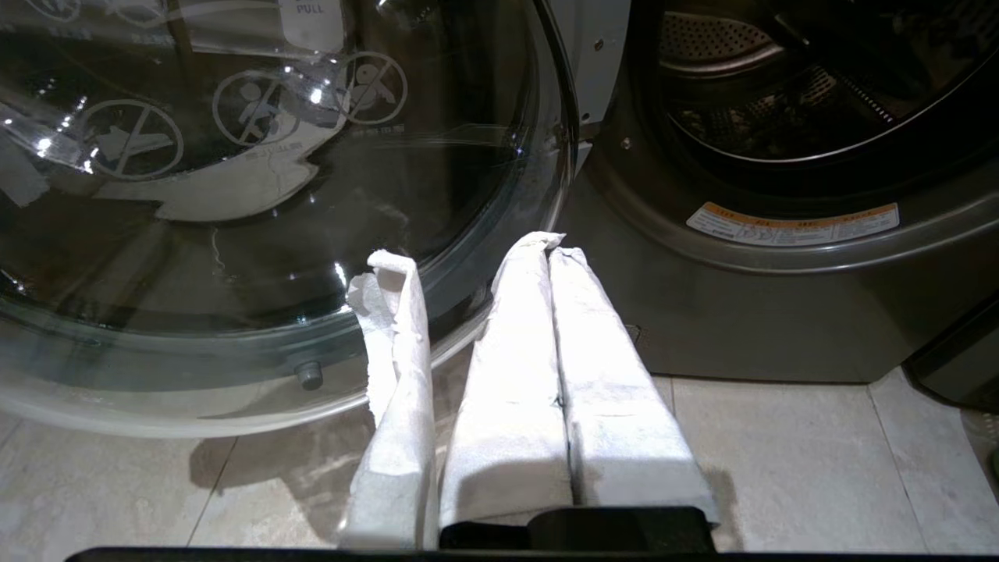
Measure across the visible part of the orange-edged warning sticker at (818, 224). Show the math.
True size ≈ 24.4 cm
Edges: (687, 224), (897, 225)
Size in the image = √((897 − 687)² + (225 − 224)²) = 210 px
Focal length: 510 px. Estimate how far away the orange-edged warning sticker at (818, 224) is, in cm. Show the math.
Distance = focal length × true size ÷ size in the image = 510 × 24.4 ÷ 210 = 59.3 cm
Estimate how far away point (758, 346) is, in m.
0.753
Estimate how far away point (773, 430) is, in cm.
79.5
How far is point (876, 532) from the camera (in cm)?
70.2
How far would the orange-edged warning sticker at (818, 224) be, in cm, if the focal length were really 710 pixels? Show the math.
Distance = focal length × true size ÷ size in the image = 710 × 24.4 ÷ 210 = 82.5 cm
